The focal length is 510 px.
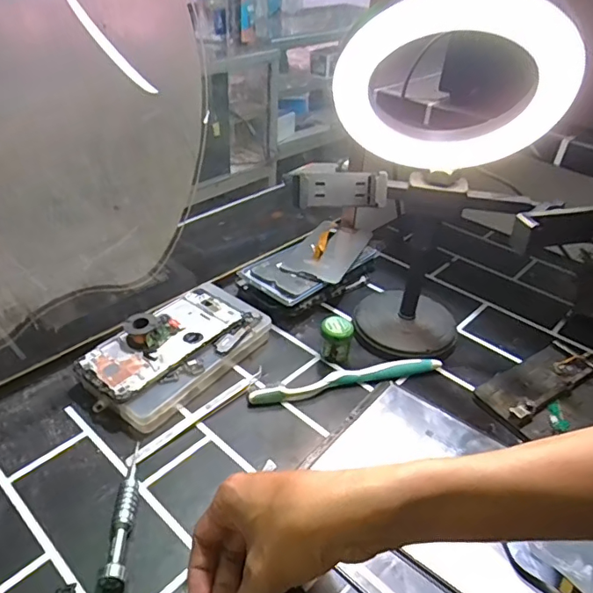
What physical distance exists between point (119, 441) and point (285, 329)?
205 mm

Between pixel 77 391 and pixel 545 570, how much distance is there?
1.288 feet

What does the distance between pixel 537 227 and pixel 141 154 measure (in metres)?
0.333

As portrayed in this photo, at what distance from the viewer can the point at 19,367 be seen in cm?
49.0

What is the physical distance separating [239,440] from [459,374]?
22.1cm

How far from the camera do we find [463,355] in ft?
1.692

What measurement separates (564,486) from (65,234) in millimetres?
402

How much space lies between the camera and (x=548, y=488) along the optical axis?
25.2cm

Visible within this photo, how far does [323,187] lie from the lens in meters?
0.432

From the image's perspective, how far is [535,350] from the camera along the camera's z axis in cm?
53.2

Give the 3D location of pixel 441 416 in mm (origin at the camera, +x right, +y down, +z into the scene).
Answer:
(127, 106, 451)

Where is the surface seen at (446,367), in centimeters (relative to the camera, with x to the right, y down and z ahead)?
(14.5, 6.9, 50.0)

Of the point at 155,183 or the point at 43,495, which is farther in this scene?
the point at 155,183

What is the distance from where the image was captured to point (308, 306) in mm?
553

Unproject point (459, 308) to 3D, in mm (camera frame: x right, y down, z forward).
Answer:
(184, 14, 587)

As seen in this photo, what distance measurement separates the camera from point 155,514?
366 millimetres

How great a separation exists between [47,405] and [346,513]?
1.024 ft

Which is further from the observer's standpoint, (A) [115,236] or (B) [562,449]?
(A) [115,236]

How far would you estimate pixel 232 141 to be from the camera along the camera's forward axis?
75.24 inches

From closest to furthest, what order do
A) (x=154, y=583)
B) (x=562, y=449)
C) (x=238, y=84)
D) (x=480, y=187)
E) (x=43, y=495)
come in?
(x=562, y=449)
(x=154, y=583)
(x=43, y=495)
(x=480, y=187)
(x=238, y=84)

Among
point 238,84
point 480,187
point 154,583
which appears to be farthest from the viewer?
point 238,84

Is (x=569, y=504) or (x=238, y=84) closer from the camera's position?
(x=569, y=504)

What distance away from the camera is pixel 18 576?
1.059 feet
